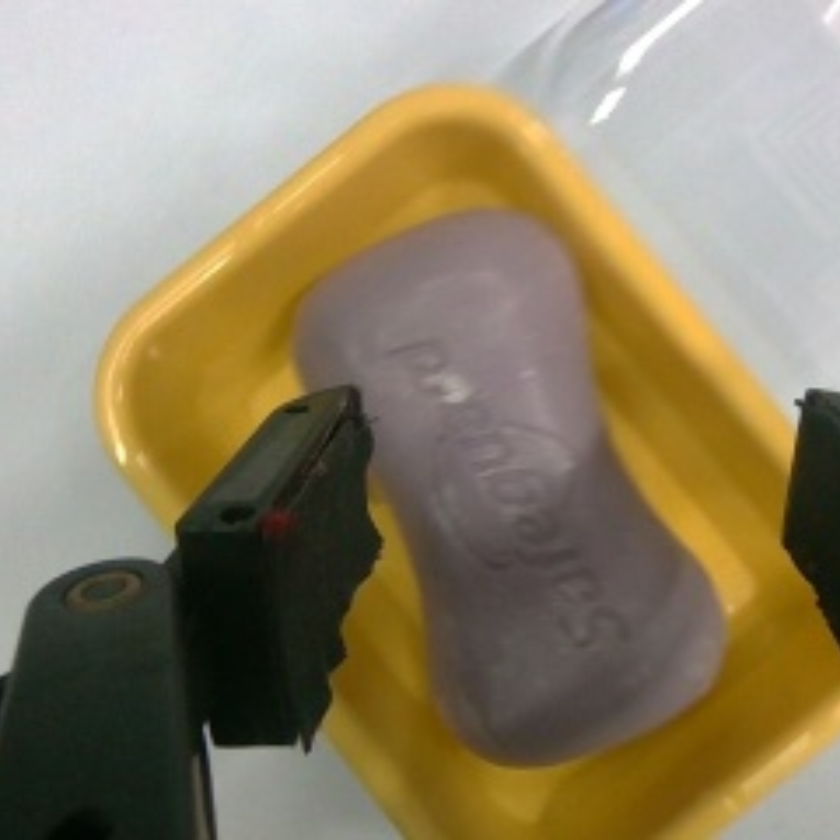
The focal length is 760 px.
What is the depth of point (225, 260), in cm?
12.6
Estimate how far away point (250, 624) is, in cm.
7.1
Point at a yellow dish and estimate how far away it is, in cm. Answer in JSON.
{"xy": [190, 376], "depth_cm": 14.0}
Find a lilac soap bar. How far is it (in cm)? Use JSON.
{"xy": [512, 526], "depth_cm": 12.3}
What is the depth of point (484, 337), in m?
0.116
